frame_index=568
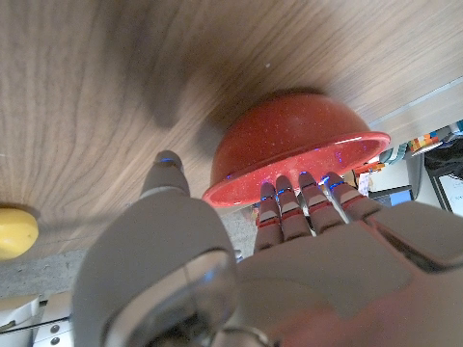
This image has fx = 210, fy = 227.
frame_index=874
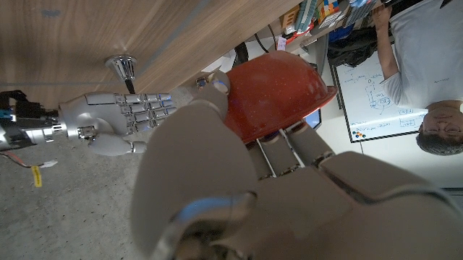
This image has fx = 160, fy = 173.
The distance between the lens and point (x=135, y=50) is 40.3 centimetres.
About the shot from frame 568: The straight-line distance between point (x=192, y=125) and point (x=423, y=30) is 16.8 centimetres.
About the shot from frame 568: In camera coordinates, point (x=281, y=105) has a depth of 13.2 centimetres.
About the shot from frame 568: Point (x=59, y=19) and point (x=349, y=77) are 17.2 centimetres apart.
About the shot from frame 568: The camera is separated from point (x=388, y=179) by 183.8 centimetres.
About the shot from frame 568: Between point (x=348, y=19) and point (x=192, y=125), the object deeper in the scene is point (x=192, y=125).
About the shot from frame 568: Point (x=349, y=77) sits 16.1 centimetres from the camera.
